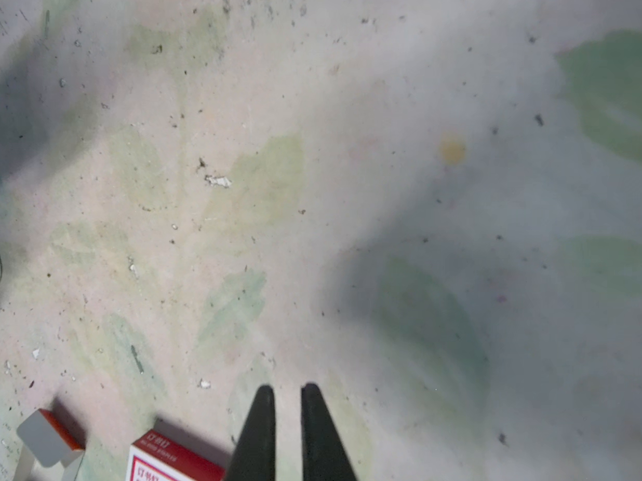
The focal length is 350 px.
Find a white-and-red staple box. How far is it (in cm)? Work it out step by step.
Location: (175, 465)
Endpoints: (128, 464), (216, 464)
Apparent size = 216 - 128 = 88 px
Actual size ≈ 3.8 cm
Distance from the camera = focal length · actual size / apparent size = 350 · 3.8 / 88 = 15.1 cm
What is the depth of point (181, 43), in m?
0.139
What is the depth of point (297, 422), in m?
0.128
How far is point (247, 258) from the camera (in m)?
0.133
